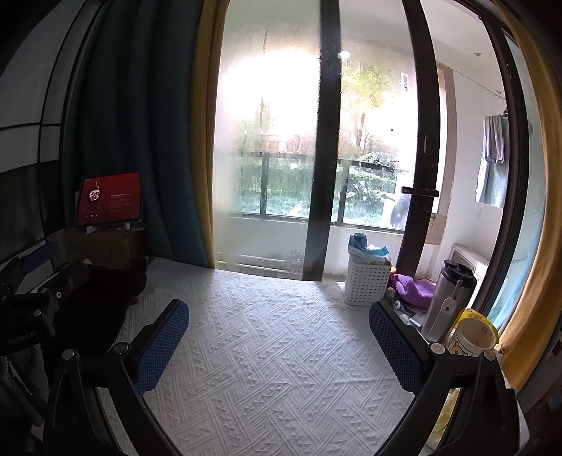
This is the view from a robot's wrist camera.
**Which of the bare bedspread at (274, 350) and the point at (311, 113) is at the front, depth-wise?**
the bare bedspread at (274, 350)

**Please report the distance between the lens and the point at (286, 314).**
Depth: 42.2 cm.

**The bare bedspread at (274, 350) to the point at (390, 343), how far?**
Close to 29.0 cm.

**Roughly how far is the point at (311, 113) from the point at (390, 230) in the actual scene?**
Close to 41.5 cm.

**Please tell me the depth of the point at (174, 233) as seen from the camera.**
That's 58.2 cm.

